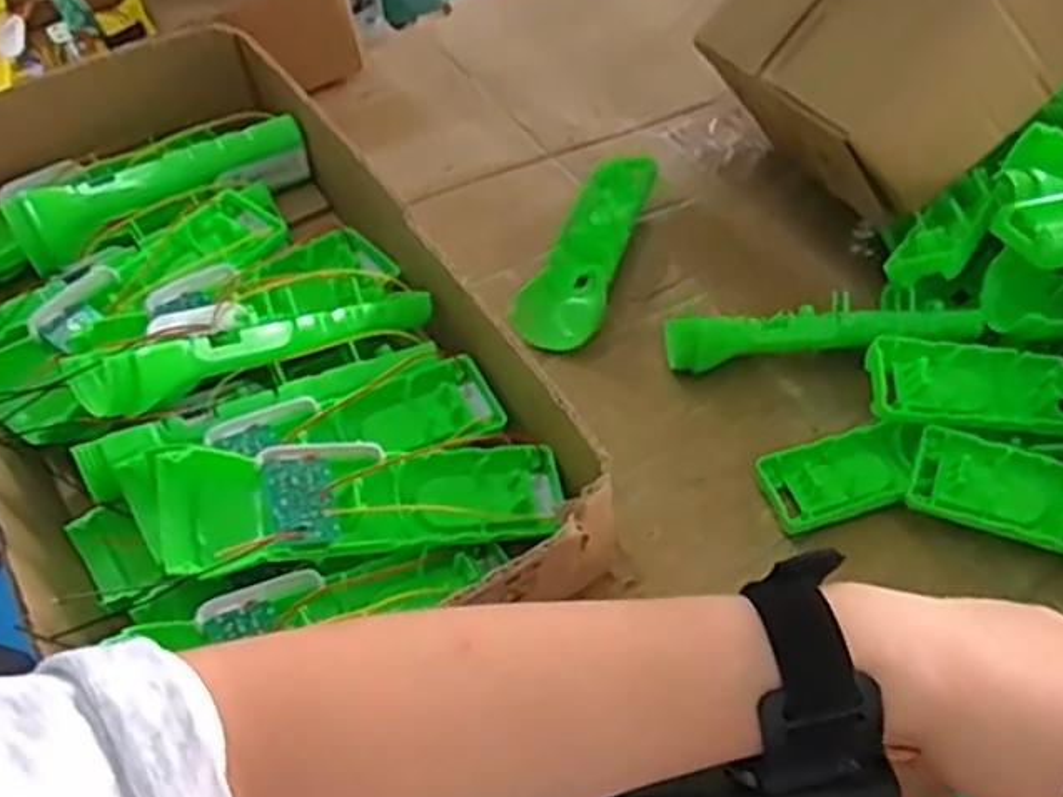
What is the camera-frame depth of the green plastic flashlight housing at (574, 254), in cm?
58.3
